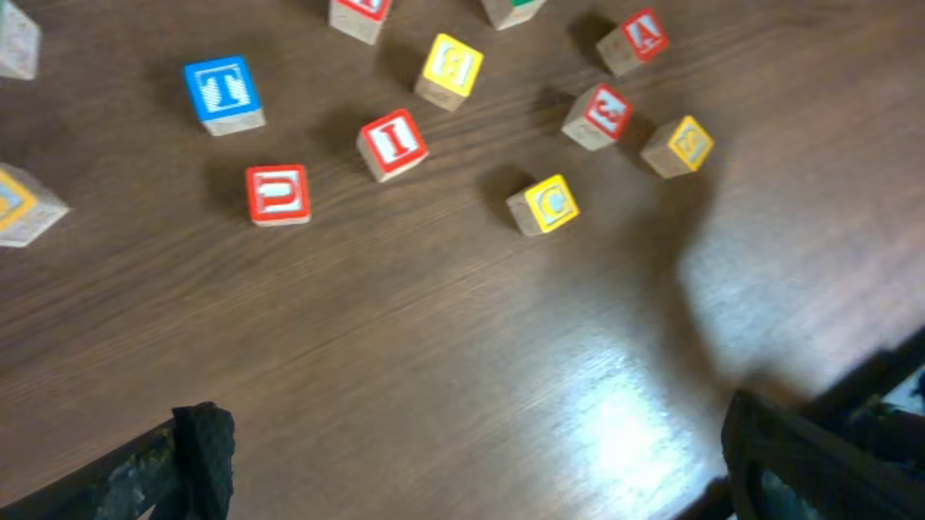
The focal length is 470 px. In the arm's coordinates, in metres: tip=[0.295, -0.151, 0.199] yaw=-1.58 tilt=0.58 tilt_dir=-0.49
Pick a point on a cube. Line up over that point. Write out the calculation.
Cube: at (601, 110)
Going straight down, the gripper lands at: (364, 330)
Gap right in the image ~ 0.152 m
Gap up in the image ~ 0.147 m
Image right, in the arm's axes = (cos(yaw), sin(yaw)) = (cos(-1.58), sin(-1.58)) = (-0.009, -1.000)
Image up, in the arm's axes = (-sin(yaw), cos(yaw)) = (1.000, -0.009)
Move = gap right * image right + gap up * image up = 0.152 * (-0.009, -1.000) + 0.147 * (1.000, -0.009) = (0.146, -0.153) m
Target = tip + move = (0.295, -0.151) + (0.146, -0.153) = (0.441, -0.304) m
Distance to move = sqrt(0.146**2 + (-0.153)**2) = 0.211 m
Lined up already (within 0.02 m)? 0.211 >= 0.02, so no
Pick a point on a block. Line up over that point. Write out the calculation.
Block: at (220, 81)
Going straight down, the gripper lands at: (364, 330)
Gap right in the image ~ -0.082 m
Gap up in the image ~ 0.136 m
Image right, in the arm's axes = (cos(yaw), sin(yaw)) = (cos(-1.58), sin(-1.58)) = (-0.009, -1.000)
Image up, in the arm's axes = (-sin(yaw), cos(yaw)) = (1.000, -0.009)
Move = gap right * image right + gap up * image up = -0.082 * (-0.009, -1.000) + 0.136 * (1.000, -0.009) = (0.137, 0.081) m
Target = tip + move = (0.295, -0.151) + (0.137, 0.081) = (0.432, -0.070) m
Distance to move = sqrt(0.137**2 + 0.081**2) = 0.159 m
Lined up already (within 0.02 m)? 0.159 >= 0.02, so no
